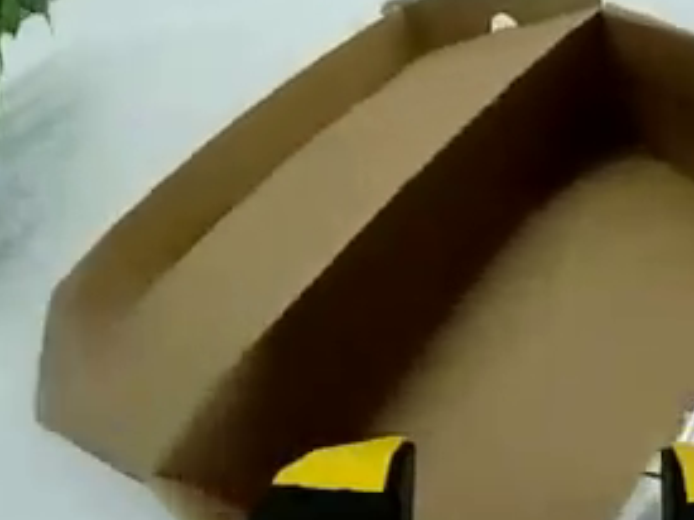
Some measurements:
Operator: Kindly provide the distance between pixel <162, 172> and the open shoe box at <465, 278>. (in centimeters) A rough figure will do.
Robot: 24 cm
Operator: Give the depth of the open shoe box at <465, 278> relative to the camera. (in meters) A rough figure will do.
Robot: 0.25 m
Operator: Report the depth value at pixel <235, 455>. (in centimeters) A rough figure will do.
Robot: 17 cm
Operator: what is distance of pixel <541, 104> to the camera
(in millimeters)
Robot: 231 mm
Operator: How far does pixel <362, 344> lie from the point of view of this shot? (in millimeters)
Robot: 208 mm
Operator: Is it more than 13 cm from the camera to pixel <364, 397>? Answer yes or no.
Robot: yes
